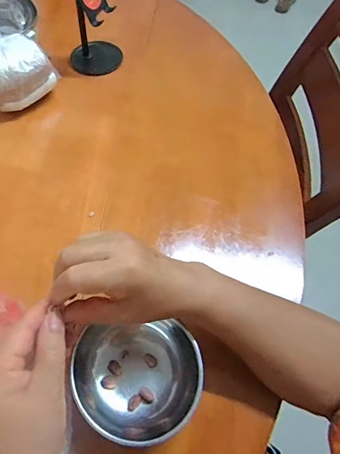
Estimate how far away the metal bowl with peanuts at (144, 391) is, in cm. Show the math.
Edge pixels: (69, 381), (204, 381)
True size ≈ 12.8 cm
Size in pixels = 204 - 69 = 135 px
Focal length ≈ 360 px
Distance from the camera = focal length * true size / size in pixels = 360 * 12.8 / 135 = 34.1 cm
